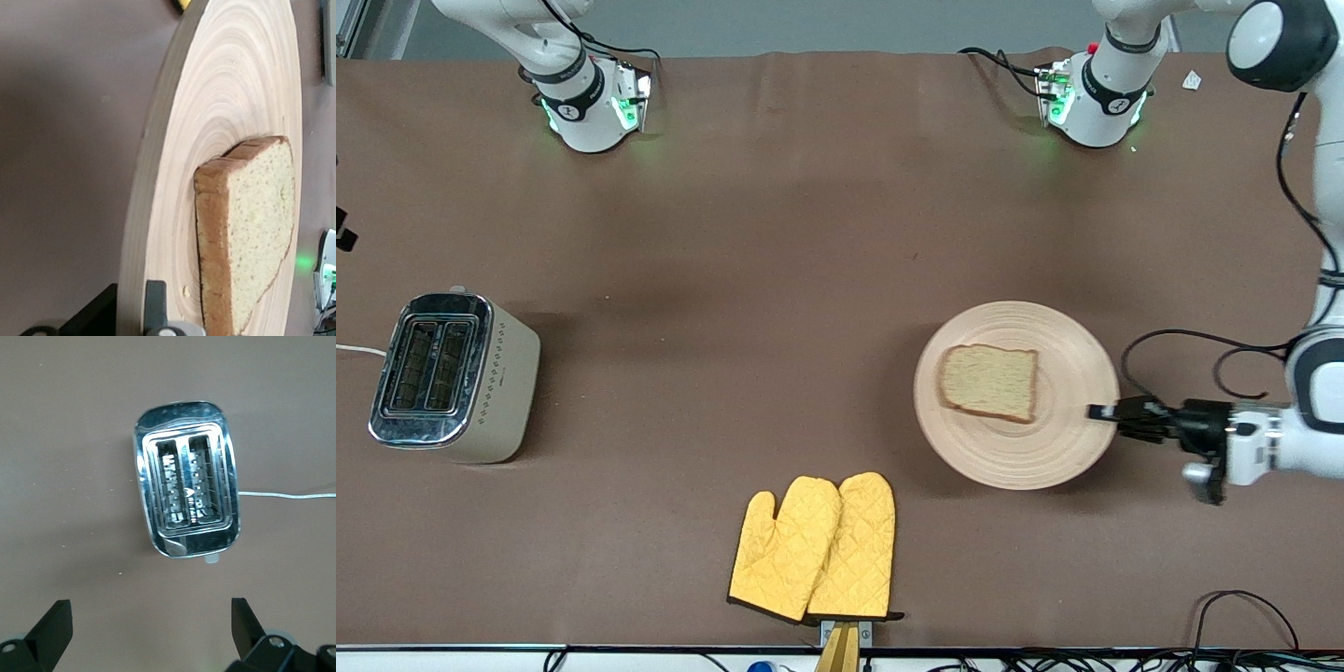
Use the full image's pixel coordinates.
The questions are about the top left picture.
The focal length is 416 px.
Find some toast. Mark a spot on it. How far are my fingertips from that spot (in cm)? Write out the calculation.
Where the fingertips would meet: at (131, 320), depth ~ 16.4 cm
Toast: at (245, 224), depth ~ 25.0 cm
Ahead = object depth - fingertip depth = 25.0 - 16.4 = 8.6 cm
Right of the fingertips ~ 6.3 cm
Down from the fingertips ~ -2.6 cm
Total distance = sqrt(ahead**2 + right**2 + down**2) = sqrt(8.6**2 + 6.3**2 + (-2.6)**2) = 11.0 cm
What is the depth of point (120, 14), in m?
0.372
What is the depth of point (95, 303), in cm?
14.1
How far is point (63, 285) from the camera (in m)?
0.337
